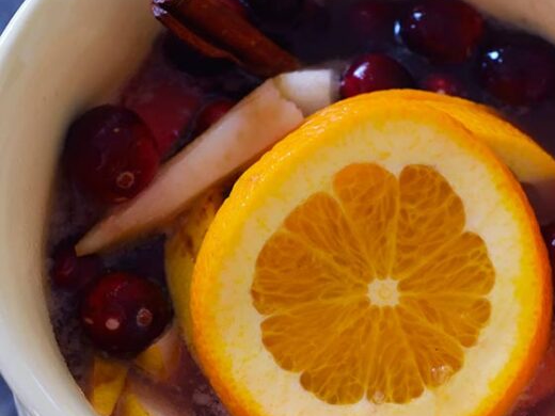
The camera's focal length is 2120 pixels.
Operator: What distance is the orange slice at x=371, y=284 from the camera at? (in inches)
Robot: Approximately 16.0 inches
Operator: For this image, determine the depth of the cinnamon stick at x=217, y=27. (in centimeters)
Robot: Approximately 42.2 centimeters
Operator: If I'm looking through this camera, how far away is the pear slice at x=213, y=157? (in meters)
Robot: Approximately 0.421 meters
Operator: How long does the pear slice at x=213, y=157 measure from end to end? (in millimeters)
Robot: Approximately 62 millimeters
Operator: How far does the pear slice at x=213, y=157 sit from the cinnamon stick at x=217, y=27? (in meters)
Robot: Approximately 0.026 meters
